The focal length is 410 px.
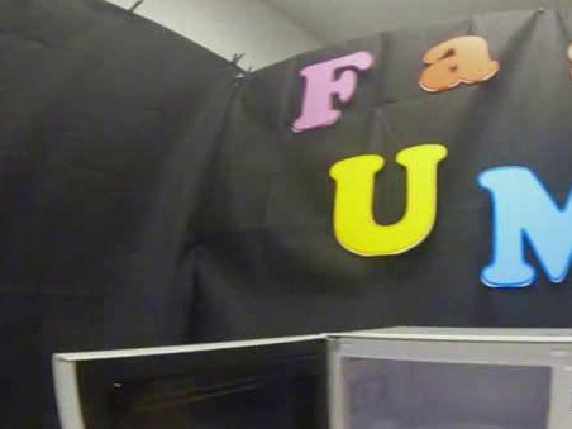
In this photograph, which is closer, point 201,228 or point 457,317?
point 457,317

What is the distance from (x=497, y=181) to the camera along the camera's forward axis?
0.827 metres

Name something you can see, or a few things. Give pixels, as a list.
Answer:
- white microwave [496, 418]

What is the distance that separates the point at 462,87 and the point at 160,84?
96.8 cm

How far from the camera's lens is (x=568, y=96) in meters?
0.813

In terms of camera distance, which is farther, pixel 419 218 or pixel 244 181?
pixel 244 181

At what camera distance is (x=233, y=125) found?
144.6 centimetres

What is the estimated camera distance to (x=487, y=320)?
727mm

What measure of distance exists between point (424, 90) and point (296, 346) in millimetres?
933

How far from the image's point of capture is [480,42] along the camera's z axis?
41.30 inches

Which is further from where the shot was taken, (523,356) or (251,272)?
(251,272)

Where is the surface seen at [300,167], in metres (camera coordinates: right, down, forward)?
(0.036, -0.156, 1.208)

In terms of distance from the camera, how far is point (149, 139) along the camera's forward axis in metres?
1.278

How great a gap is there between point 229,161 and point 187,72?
1.524 ft

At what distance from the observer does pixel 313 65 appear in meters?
1.389

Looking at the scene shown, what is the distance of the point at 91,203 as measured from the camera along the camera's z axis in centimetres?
110.3

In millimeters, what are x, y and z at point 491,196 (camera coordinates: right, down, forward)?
(434, -60, 824)

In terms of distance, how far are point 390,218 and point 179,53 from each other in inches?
43.36
